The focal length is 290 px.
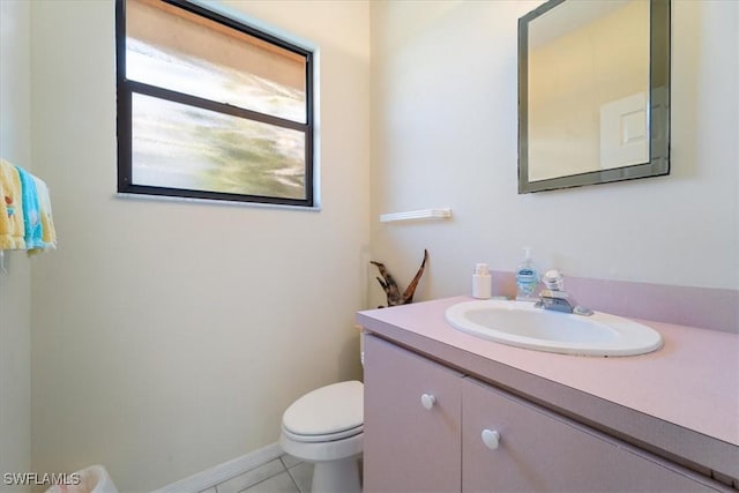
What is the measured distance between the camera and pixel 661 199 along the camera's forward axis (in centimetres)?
83

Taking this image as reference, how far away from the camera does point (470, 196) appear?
4.27ft

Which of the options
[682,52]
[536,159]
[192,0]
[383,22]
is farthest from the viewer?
[383,22]

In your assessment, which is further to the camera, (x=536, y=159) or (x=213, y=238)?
(x=213, y=238)

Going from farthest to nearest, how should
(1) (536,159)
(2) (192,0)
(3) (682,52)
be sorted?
1. (2) (192,0)
2. (1) (536,159)
3. (3) (682,52)

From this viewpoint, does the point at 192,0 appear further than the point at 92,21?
Yes

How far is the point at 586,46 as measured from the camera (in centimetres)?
97

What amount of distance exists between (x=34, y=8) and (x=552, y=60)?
181 centimetres

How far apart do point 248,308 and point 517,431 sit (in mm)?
1245

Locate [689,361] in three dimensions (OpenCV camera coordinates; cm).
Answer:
(61, 22, 56)

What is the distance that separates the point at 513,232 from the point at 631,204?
358 mm

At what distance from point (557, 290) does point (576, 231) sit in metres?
0.23

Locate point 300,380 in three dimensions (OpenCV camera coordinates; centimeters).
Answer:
(-37, 73, 160)

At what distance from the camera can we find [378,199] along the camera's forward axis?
5.94ft

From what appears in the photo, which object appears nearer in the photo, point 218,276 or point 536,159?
point 536,159

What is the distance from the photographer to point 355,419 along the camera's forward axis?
1.17 meters

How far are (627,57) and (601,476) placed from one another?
1.08 metres

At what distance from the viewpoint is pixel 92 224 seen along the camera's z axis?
3.64ft

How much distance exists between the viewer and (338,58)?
68.5 inches

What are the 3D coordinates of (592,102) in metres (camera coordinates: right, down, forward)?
(0.72, -0.46, 0.95)

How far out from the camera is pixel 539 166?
108cm

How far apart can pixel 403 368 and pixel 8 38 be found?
1467mm

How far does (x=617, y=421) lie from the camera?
426 mm
